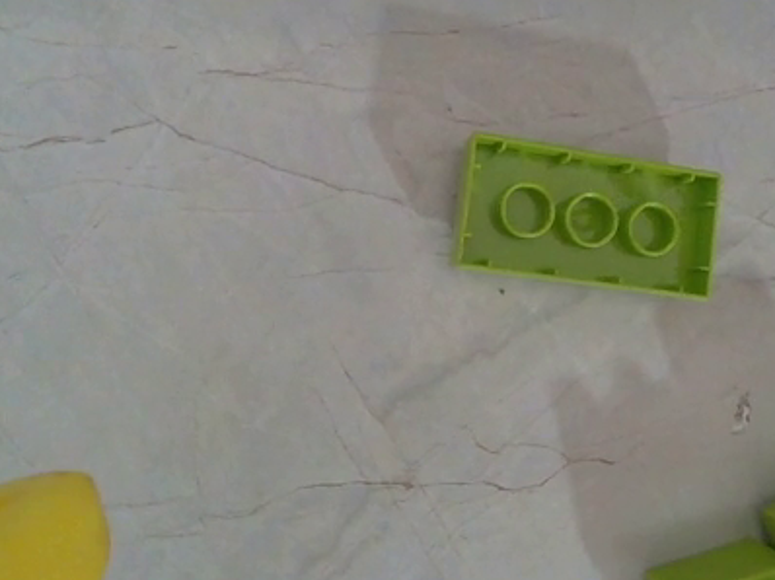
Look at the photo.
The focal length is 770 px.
Question: If the long lime green brick near (550, 211) were shoved to the right across the picture, would it head toward the edge or the middle?
Answer: the edge

Question: Hit the long lime green brick near (550, 211) from its left side, as seen in the image: would it move toward the picture's middle?
Answer: no

